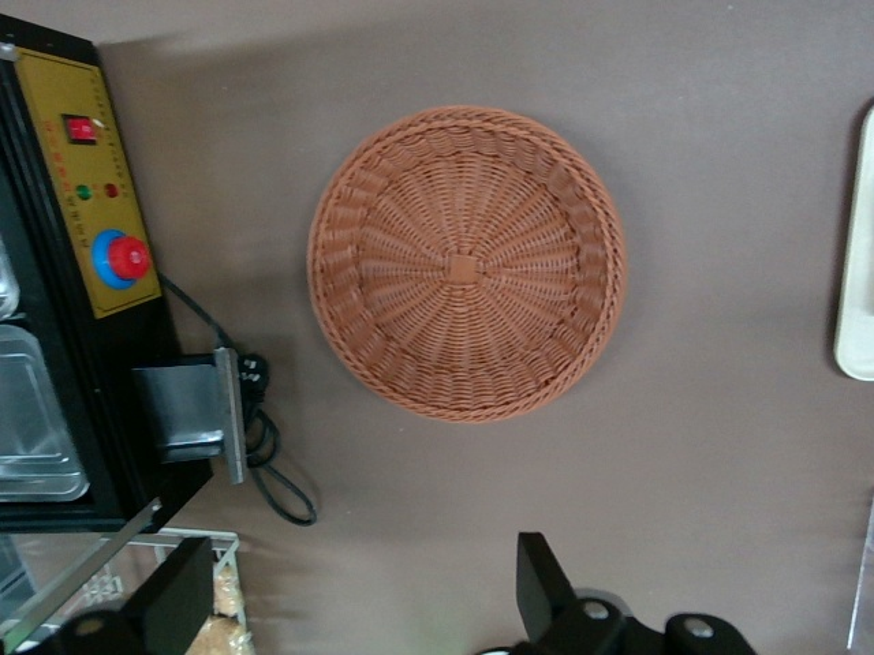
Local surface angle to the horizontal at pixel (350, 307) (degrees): 55°
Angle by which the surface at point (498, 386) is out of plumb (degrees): 37°
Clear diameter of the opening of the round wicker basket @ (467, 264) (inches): 10.7 inches
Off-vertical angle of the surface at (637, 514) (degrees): 90°
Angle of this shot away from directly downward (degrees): 19°
